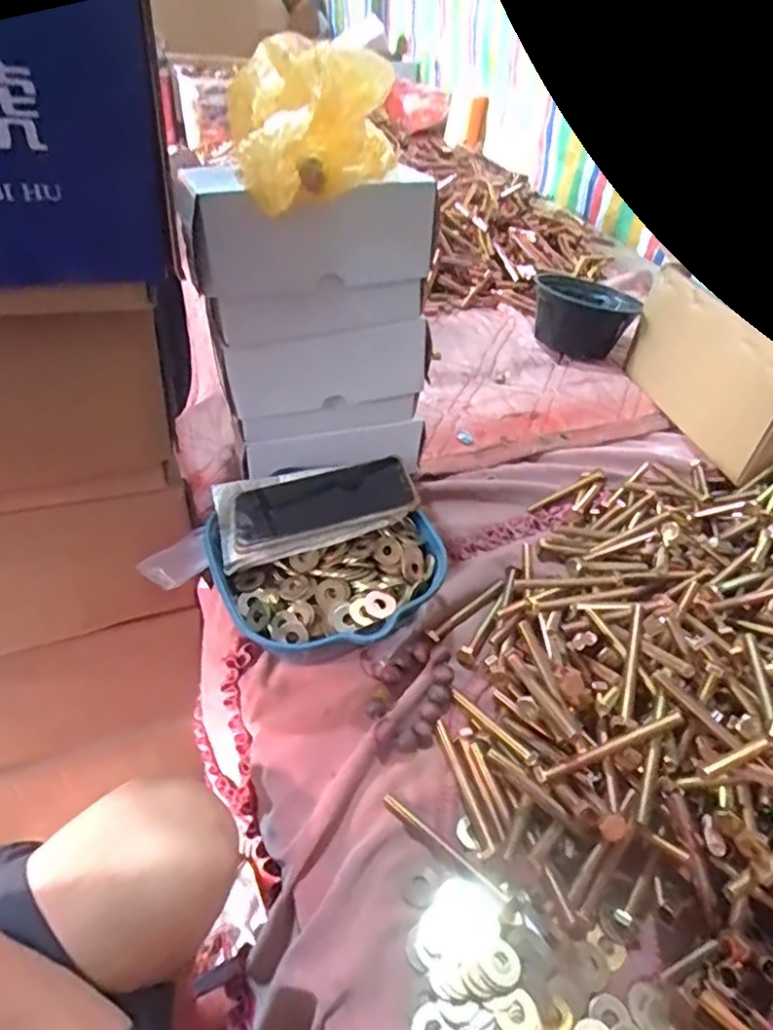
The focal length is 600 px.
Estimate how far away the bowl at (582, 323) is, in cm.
92.0
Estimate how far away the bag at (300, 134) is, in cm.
41.7
